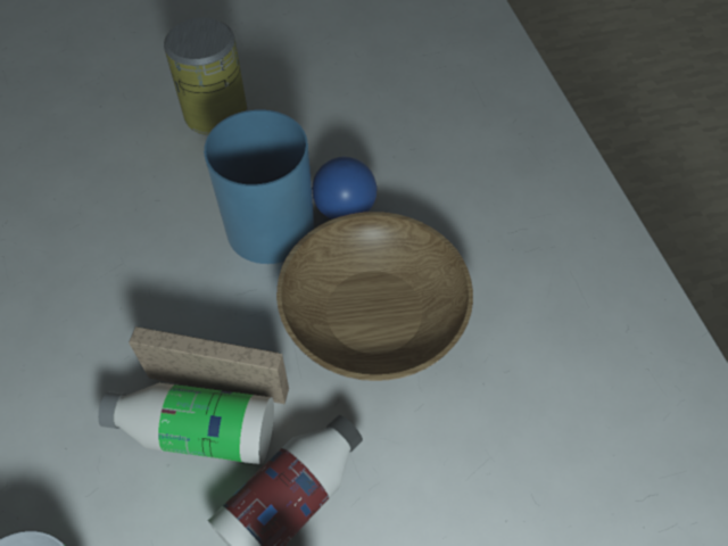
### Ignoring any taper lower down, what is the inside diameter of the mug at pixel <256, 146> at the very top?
9.0 centimeters.

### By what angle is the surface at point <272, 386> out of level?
90°.

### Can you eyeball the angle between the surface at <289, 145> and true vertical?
0°.

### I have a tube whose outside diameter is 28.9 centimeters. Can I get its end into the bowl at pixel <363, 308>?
Nope.

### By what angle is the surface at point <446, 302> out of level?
39°.

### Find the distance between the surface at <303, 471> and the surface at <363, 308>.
18.6 centimeters.

